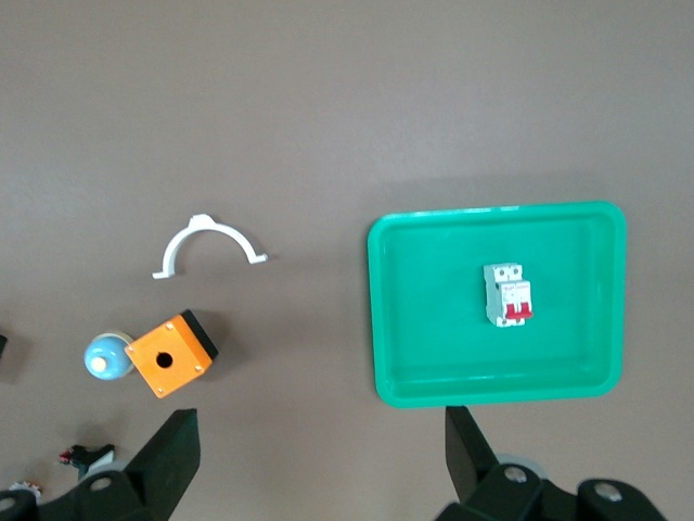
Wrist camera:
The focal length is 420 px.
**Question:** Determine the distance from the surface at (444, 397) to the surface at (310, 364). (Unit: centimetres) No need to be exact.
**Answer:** 19 centimetres

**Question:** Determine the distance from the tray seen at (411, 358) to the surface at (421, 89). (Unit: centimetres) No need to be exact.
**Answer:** 36 centimetres

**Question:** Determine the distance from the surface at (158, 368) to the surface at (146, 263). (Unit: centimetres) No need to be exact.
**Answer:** 14 centimetres

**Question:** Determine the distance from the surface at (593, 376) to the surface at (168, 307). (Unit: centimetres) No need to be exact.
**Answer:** 60 centimetres

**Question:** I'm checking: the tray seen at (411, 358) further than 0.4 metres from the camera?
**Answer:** Yep

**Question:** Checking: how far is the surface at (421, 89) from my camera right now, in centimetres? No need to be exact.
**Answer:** 53 centimetres

